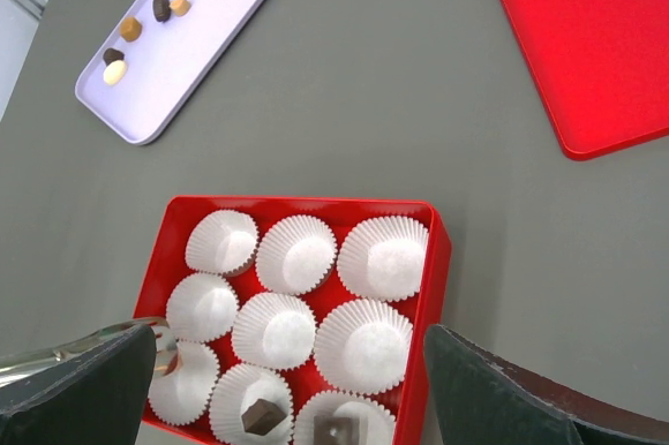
- Depth comparison between the lavender tray and the red box at pixel (341, 216): which is farther?
[A] the lavender tray [B] the red box
- A
- What's the actual width across the chocolate at pixel (262, 415)?
[A] 3.0 centimeters [B] 6.5 centimeters [C] 1.4 centimeters [D] 0.7 centimeters
- A
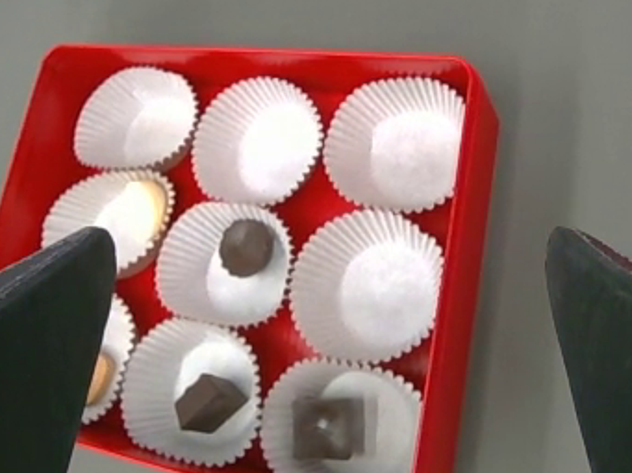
- Depth comparison between the chocolate at pixel (212, 397) and the red tray at pixel (43, 169): which is farther?
[A] the chocolate [B] the red tray
- B
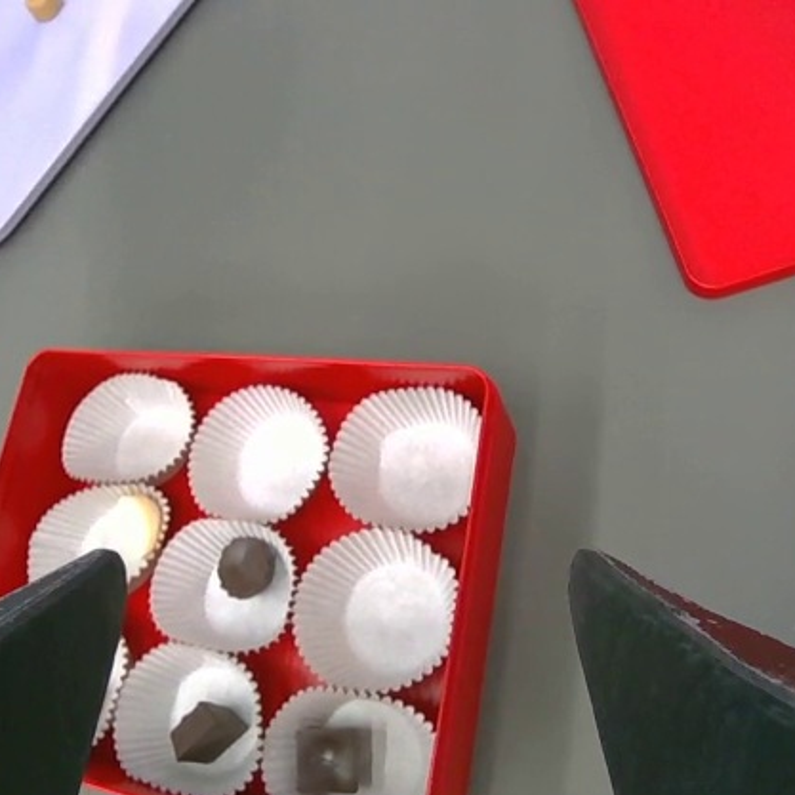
- Depth comparison between the chocolate at pixel (208, 729) and the red tray at pixel (31, 481): which is farther?
[A] the red tray [B] the chocolate
- A
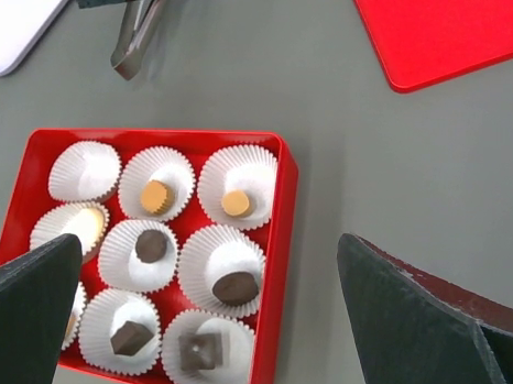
- Depth comparison between the chocolate at pixel (235, 289) and the red tray at pixel (32, 201): which is farther?
[A] the chocolate [B] the red tray
- B
